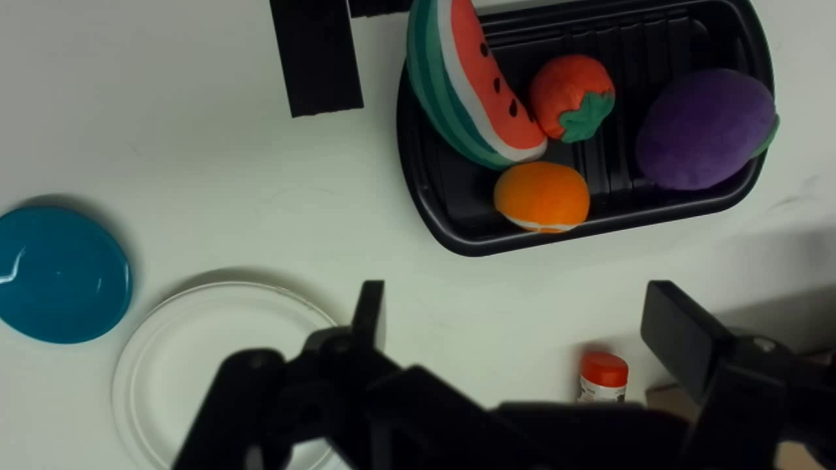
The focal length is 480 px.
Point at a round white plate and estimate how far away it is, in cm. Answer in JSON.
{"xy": [209, 332], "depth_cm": 34.9}
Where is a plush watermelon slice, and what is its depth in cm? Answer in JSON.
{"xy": [463, 85], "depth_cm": 26.4}
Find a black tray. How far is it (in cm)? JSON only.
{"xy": [626, 221], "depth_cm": 33.5}
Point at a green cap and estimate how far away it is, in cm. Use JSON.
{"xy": [587, 117], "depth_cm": 30.0}
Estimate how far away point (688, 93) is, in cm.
29.8
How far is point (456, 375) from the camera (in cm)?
37.7
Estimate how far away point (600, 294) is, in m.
0.374
